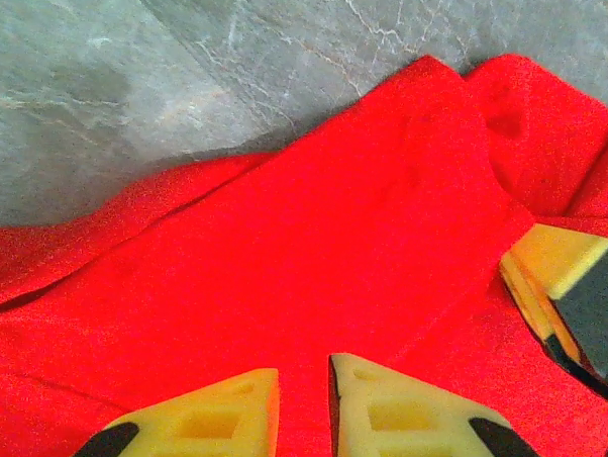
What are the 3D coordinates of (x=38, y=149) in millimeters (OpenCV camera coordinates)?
(-82, -24, 120)

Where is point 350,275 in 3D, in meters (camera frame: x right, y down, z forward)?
(0.020, 0.020, 0.173)

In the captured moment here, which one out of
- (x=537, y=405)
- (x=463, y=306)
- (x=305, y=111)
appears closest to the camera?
(x=305, y=111)

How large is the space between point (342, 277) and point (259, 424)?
111 mm

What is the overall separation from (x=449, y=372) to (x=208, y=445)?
21.2cm

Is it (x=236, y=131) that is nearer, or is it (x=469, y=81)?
(x=236, y=131)

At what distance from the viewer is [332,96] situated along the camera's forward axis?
163 millimetres

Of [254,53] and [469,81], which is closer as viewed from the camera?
[254,53]

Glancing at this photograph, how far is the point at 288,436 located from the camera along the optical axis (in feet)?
0.60

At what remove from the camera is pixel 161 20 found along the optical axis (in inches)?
4.98

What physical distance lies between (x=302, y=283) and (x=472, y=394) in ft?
0.53

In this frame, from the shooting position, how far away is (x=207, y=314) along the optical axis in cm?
14.8

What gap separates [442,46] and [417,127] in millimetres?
46

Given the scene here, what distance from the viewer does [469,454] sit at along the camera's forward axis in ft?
0.18

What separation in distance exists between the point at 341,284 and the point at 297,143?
0.06 meters

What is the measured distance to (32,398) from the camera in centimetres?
12.9

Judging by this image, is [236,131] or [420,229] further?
[420,229]

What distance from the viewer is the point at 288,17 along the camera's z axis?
0.478 feet

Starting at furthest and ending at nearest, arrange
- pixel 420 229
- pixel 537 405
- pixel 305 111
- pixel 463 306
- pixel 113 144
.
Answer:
pixel 537 405
pixel 463 306
pixel 420 229
pixel 305 111
pixel 113 144

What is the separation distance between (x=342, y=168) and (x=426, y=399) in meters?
0.10

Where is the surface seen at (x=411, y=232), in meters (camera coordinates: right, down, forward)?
(0.048, 0.002, 0.179)

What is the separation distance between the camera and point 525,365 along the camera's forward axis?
269 millimetres

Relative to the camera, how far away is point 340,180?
0.16 metres
